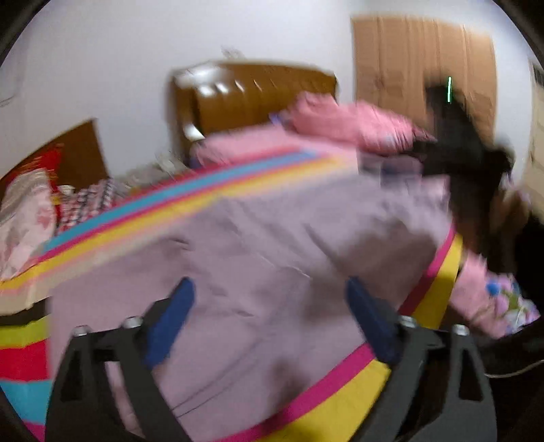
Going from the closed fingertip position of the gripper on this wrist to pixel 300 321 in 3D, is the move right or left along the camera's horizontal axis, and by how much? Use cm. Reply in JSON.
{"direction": "right", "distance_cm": 2.8}

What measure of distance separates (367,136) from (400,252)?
939 millimetres

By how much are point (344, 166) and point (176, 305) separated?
556 mm

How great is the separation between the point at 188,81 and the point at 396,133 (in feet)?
4.53

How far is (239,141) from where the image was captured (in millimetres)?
1186

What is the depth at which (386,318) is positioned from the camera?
69 mm

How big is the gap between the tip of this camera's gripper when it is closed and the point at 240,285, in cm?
9.3

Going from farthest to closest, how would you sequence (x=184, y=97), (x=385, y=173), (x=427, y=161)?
(x=184, y=97)
(x=385, y=173)
(x=427, y=161)

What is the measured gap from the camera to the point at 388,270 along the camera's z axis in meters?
0.21

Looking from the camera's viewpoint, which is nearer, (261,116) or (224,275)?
(224,275)

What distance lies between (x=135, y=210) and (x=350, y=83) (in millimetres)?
2938

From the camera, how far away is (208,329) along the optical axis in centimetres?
16.6

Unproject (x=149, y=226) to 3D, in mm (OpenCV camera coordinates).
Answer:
(-217, 3, 334)

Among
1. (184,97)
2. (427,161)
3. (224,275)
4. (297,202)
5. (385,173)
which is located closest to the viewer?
(427,161)

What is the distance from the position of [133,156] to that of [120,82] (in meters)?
0.58

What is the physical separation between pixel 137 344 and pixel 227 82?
169.2 centimetres

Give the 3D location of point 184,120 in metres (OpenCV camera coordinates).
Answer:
(-0.614, -0.741, 1.281)

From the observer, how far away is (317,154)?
633 mm

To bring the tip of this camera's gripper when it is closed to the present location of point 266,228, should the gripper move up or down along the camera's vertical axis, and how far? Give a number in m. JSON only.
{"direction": "up", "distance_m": 0.030}

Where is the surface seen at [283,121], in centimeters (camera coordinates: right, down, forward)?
(10.7, -83.8, 156.9)

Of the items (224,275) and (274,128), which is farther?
(274,128)

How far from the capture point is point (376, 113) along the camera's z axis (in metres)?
1.15

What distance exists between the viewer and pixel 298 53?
1.60m

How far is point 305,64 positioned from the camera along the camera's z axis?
5.611ft

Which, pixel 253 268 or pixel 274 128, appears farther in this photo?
pixel 274 128

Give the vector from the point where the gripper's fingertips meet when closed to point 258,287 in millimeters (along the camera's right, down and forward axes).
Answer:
(-12, 30, 79)

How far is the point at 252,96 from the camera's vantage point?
1.44 metres
